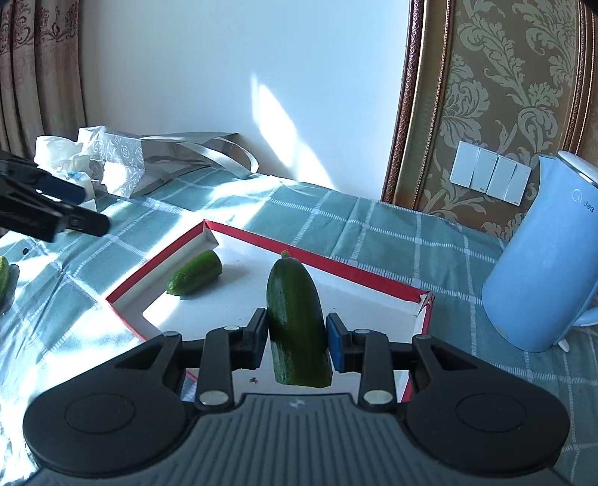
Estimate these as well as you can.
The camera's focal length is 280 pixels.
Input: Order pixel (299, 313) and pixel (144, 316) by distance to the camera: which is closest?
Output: Pixel (299, 313)
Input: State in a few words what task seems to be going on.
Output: Moving cucumber pieces with grippers
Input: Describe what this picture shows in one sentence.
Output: A black gripper holds a piece of cucumber above a shallow white box with a red rim, which has another cucumber piece in it, on a table covered with a blue-green checked cloth beside a blue kettle.
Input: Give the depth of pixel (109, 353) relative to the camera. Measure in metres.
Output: 0.237 metres
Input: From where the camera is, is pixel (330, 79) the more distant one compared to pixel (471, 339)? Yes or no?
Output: Yes
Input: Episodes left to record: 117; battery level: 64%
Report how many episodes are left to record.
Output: There are 117 episodes left to record.
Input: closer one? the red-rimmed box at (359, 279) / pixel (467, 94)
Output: The red-rimmed box at (359, 279)
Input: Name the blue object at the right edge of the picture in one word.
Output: Kettle
